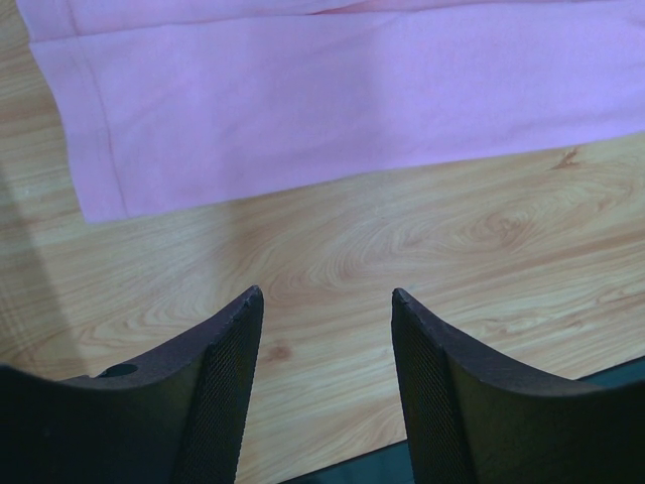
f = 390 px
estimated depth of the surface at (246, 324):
11.9 cm.
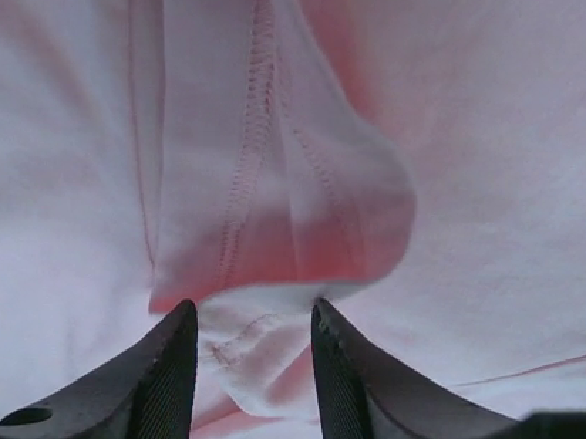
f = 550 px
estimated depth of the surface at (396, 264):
15.1 cm.
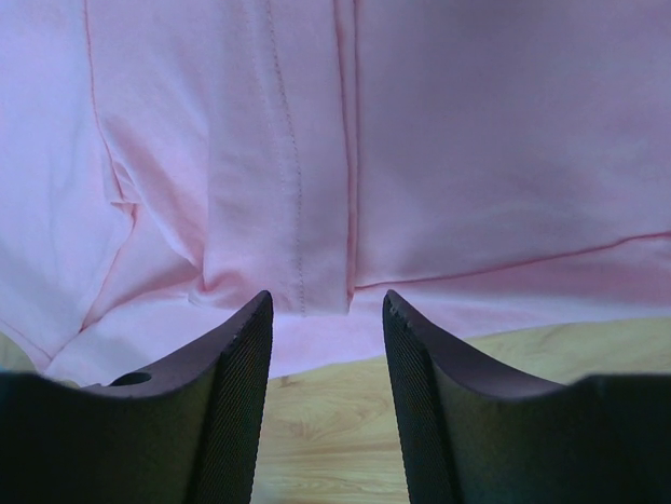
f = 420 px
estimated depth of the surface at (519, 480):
5.3 cm.
